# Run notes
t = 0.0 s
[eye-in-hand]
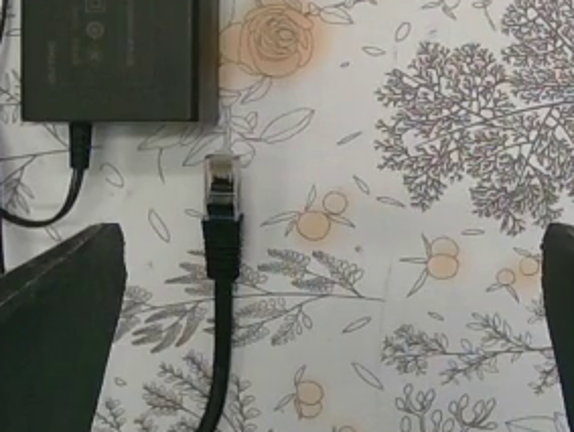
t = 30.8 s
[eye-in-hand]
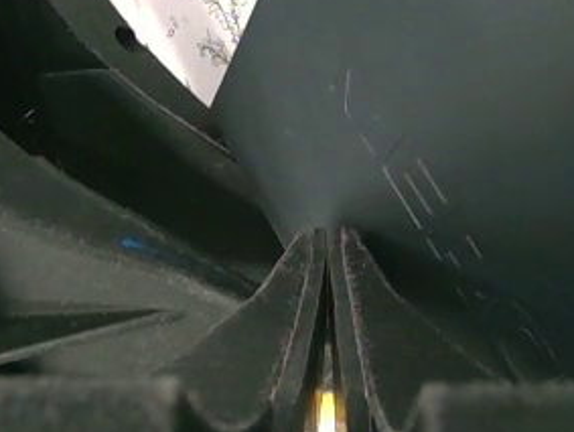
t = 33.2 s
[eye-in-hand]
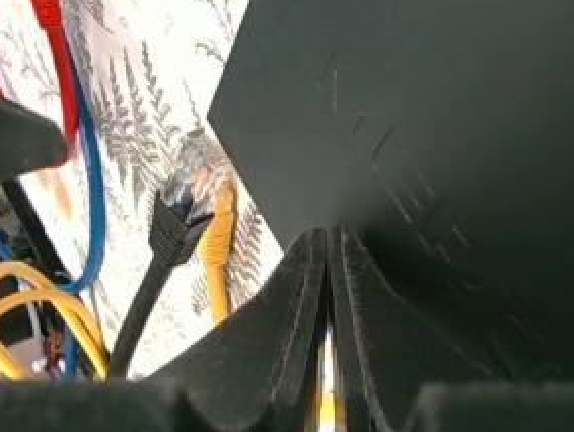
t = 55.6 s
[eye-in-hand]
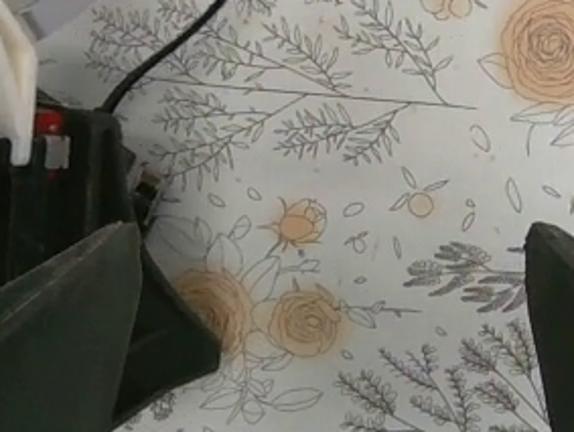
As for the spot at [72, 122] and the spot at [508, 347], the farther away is the spot at [508, 347].
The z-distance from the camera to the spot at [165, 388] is twenty-nine centimetres.
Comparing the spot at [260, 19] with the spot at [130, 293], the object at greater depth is the spot at [260, 19].
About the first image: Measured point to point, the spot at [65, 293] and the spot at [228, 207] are fifteen centimetres apart.
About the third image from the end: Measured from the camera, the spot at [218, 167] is eighteen centimetres away.
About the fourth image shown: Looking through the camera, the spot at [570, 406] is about twelve centimetres away.
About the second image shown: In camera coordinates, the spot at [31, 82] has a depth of nineteen centimetres.
